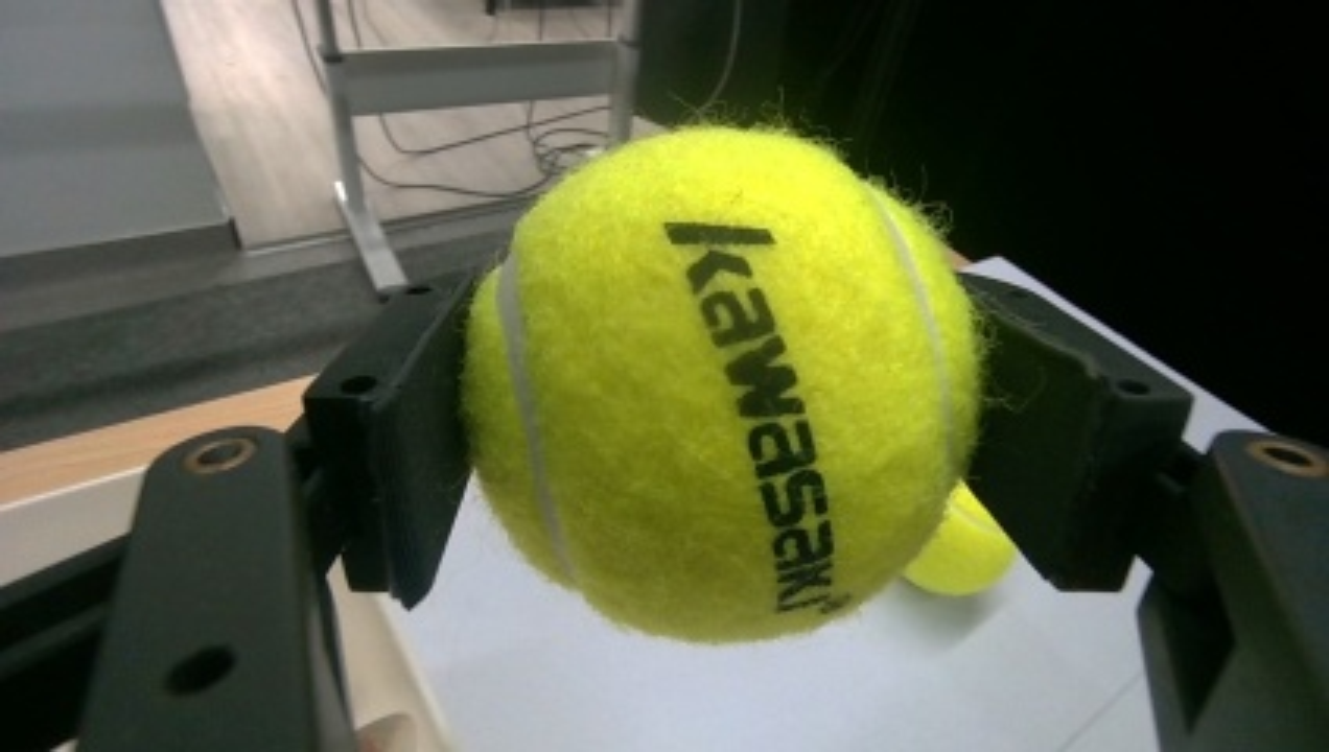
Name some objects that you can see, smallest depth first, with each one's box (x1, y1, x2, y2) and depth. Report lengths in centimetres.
grey metal stand: [317, 0, 643, 291], 156.3 cm
black cable: [292, 0, 608, 201], 221.5 cm
black cable: [533, 128, 605, 172], 222.8 cm

